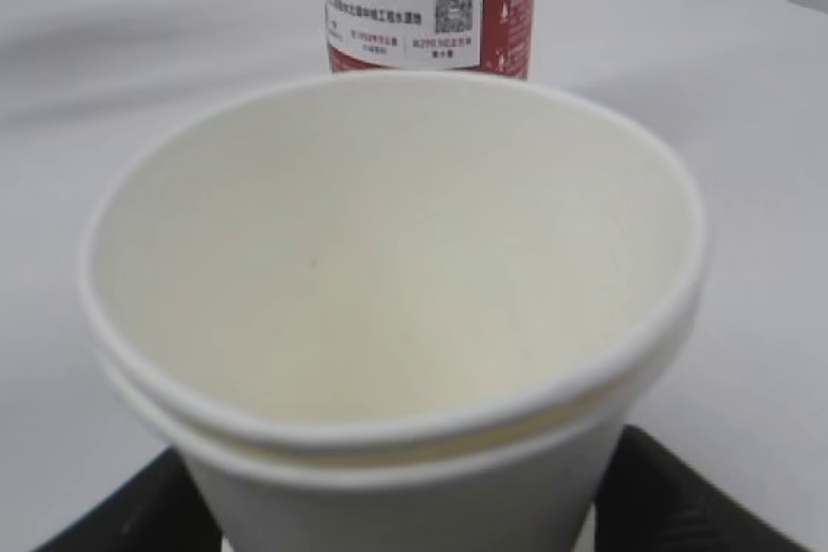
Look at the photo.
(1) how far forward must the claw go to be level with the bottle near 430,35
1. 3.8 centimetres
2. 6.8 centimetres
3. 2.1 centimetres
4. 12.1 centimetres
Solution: 4
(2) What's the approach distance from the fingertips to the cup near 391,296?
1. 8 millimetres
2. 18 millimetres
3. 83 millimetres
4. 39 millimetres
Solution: 2
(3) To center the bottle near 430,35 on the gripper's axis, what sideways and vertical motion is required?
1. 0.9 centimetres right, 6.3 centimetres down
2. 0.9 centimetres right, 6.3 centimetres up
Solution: 2
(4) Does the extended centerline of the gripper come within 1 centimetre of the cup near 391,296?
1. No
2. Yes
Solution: 1
